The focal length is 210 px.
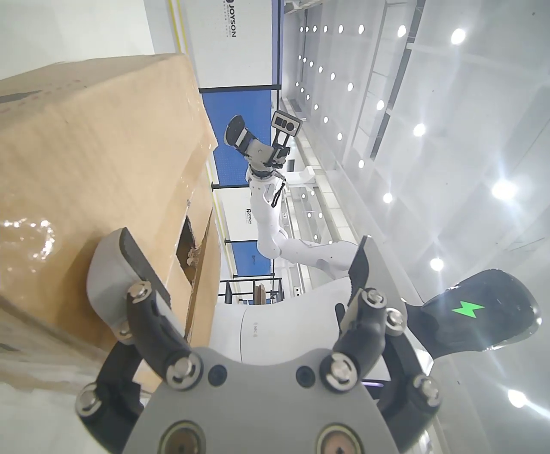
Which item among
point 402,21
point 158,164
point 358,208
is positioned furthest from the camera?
point 358,208

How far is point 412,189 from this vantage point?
4.36m

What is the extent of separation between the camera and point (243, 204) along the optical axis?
12.284 feet

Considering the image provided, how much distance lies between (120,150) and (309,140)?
7.83 m

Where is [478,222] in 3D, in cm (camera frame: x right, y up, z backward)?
(360.7, 12.9, -322.4)

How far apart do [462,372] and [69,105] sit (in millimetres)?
5134

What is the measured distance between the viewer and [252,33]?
2.12 m

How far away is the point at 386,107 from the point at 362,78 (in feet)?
3.64

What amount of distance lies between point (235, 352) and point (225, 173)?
3.15 m

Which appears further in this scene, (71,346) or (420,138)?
(420,138)

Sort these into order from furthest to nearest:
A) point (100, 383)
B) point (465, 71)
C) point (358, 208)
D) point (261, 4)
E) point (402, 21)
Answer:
1. point (358, 208)
2. point (402, 21)
3. point (465, 71)
4. point (261, 4)
5. point (100, 383)

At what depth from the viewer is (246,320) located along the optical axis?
1.855 ft

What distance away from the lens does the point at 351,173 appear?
6.07m

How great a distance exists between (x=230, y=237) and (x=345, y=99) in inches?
203.63

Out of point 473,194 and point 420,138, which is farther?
point 420,138

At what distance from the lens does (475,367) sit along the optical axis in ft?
9.49

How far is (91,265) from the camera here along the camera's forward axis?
3.12 inches

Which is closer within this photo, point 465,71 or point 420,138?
point 465,71

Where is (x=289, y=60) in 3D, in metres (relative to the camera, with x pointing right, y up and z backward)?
(0.861, 5.422, -6.353)

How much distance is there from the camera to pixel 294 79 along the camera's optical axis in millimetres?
6694

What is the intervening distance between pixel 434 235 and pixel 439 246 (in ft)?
0.71

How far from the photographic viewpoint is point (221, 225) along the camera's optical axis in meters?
3.91

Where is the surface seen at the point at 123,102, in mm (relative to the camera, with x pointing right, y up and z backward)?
(-83, 76, -116)
